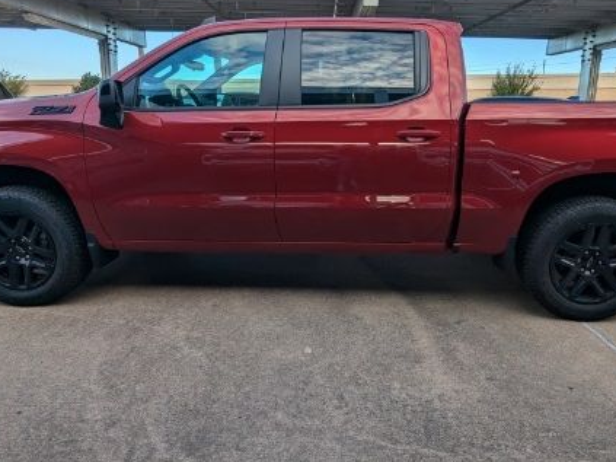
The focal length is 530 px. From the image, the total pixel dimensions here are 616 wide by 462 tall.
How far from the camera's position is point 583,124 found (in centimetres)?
307

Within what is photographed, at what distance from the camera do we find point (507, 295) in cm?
395

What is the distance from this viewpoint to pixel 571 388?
104 inches

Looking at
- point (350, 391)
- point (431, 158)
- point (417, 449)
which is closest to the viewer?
point (417, 449)

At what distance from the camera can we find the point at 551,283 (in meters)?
3.38

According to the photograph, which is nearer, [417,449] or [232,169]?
[417,449]

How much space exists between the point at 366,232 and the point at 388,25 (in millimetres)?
1378

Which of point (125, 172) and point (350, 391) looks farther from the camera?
point (125, 172)

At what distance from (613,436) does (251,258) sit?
3.18 metres

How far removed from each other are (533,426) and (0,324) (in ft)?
10.5

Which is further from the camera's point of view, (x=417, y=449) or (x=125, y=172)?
(x=125, y=172)

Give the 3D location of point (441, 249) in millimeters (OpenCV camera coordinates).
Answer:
(903, 124, 3496)

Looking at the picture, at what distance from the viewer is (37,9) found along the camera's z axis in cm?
1293

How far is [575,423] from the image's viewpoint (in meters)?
2.35

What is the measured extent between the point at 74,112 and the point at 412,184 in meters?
2.22

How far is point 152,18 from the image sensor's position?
51.6 feet

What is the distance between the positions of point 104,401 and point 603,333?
116 inches

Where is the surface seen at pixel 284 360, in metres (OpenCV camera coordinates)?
(-0.13, 0.72, 2.96)

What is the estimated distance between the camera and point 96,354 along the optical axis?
120 inches

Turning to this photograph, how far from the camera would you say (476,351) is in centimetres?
304

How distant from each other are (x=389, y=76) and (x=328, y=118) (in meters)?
0.50

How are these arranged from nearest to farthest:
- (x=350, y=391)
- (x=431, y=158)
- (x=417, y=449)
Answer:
(x=417, y=449), (x=350, y=391), (x=431, y=158)

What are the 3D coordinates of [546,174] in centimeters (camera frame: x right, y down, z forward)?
(148, -35, 318)
